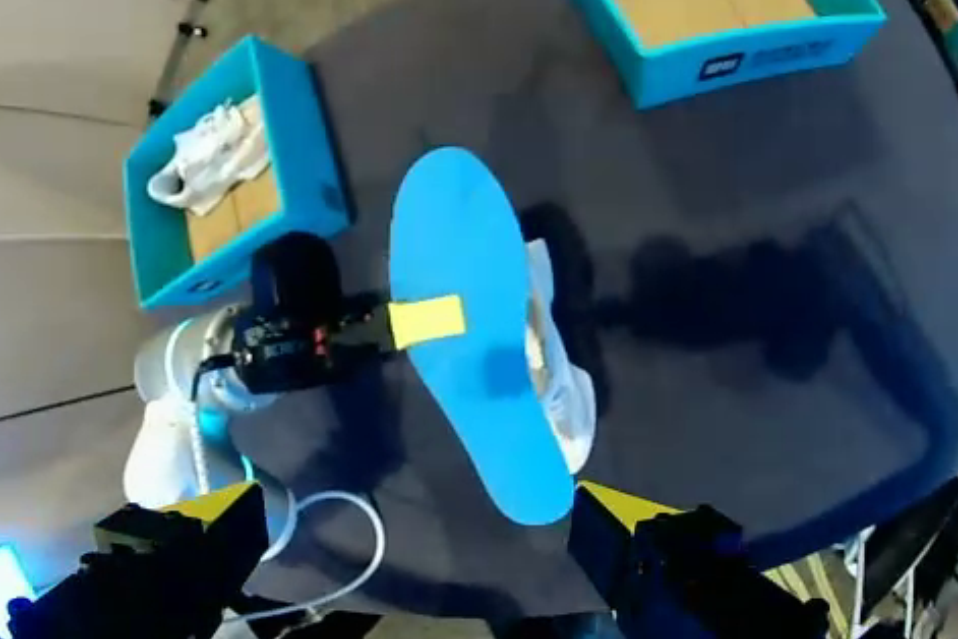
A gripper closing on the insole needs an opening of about 8 centimeters.
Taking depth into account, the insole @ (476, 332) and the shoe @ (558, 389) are 20 centimeters apart.
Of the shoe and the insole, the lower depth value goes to the insole.
